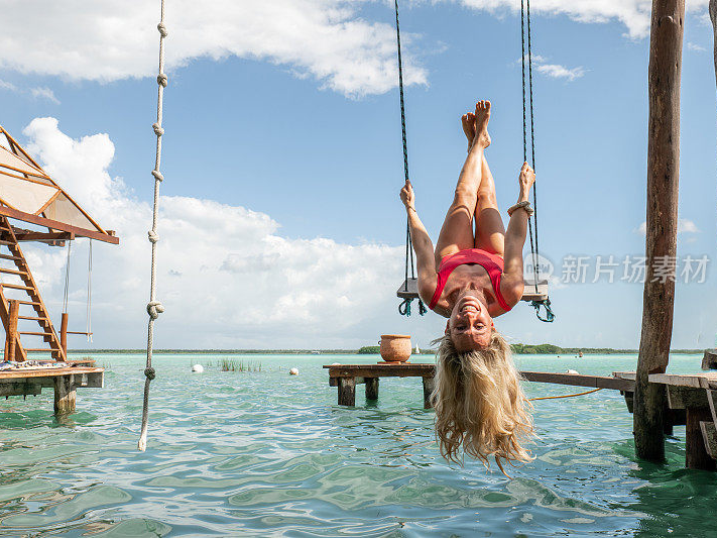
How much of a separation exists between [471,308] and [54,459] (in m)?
5.70

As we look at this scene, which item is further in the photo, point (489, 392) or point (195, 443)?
point (195, 443)

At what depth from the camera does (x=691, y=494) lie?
5905 mm

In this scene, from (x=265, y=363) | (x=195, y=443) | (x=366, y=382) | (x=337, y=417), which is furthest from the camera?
(x=265, y=363)

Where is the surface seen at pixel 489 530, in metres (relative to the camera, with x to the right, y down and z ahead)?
(1.01, 2.02, 4.67)

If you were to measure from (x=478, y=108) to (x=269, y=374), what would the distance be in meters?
26.7

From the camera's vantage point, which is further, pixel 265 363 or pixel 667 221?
pixel 265 363

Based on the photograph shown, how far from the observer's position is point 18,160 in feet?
46.6

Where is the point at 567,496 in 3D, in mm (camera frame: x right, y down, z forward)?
(1998, 2172, 5789)

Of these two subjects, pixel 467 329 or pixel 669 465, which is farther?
pixel 669 465

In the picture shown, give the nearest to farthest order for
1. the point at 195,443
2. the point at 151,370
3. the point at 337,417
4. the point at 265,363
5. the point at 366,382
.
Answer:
the point at 151,370 < the point at 195,443 < the point at 337,417 < the point at 366,382 < the point at 265,363

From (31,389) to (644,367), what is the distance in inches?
409

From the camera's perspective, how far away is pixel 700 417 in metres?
6.60

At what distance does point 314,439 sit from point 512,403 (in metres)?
4.73

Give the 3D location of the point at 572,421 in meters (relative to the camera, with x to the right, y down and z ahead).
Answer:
(4.01, 2.85, 11.34)

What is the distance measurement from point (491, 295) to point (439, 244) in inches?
35.3

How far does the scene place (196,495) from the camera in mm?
5624

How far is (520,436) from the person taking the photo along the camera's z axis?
4.92 meters

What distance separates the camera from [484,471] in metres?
6.67

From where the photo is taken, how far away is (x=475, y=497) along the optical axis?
18.4 feet

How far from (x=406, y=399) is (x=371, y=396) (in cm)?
184

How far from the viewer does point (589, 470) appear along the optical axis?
7013 mm

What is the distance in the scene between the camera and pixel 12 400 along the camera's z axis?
15540 mm
